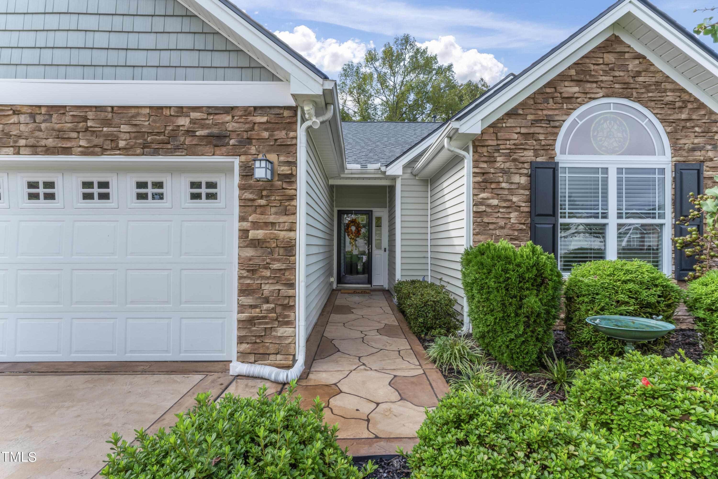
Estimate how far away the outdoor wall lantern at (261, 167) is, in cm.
336.1
